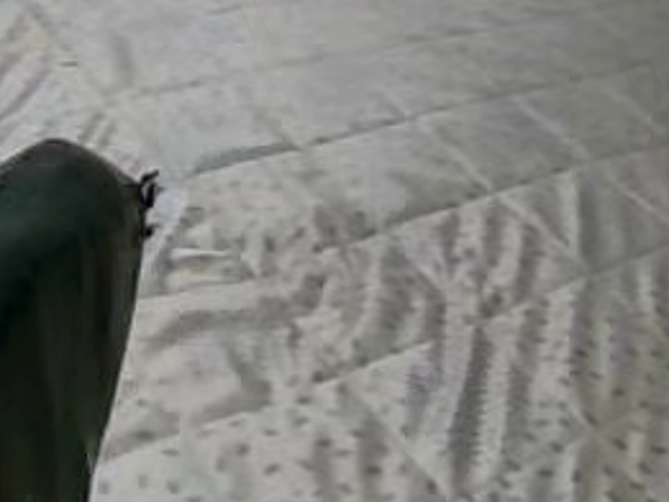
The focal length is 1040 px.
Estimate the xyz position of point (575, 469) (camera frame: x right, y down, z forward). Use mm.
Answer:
(128, 115, 557)

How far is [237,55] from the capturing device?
820 millimetres

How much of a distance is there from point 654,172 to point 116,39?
42.6 centimetres

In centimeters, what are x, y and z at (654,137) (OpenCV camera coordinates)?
(25.7, -9.0, 81.7)

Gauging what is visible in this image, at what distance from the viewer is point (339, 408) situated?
0.566 meters

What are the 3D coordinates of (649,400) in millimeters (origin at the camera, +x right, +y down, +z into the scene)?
(183, 86, 601)

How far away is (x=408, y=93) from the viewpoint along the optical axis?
81.3 centimetres

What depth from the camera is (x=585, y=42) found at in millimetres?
919

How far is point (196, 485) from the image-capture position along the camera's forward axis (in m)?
0.520

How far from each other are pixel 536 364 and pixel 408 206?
0.499 feet

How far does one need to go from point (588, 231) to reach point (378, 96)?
7.82 inches

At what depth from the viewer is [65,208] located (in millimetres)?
84

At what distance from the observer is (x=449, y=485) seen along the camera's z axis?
0.538 meters

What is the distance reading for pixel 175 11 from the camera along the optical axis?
85.8cm

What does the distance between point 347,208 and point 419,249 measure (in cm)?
5.8

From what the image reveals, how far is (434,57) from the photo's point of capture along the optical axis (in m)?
0.859

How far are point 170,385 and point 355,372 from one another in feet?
0.327
